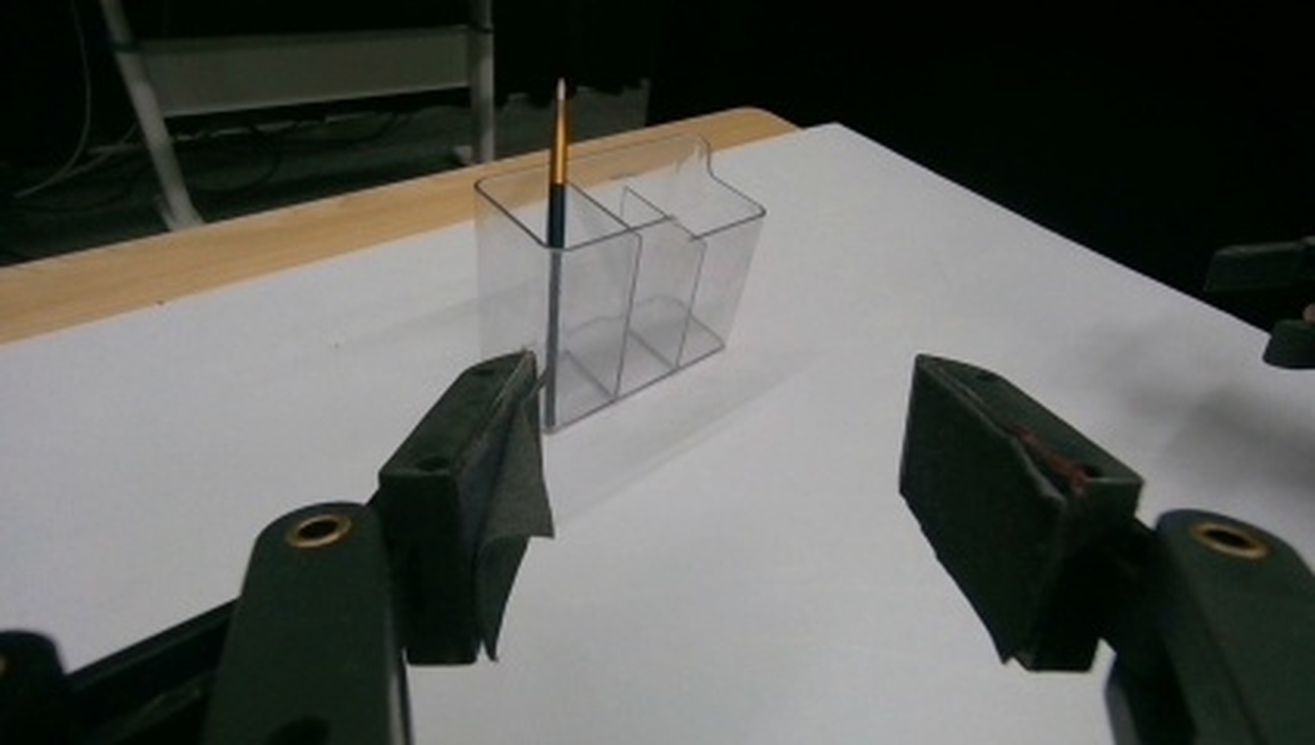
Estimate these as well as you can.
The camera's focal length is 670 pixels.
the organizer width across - 0.134 meters
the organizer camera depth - 0.286 meters
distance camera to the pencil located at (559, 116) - 0.285 meters
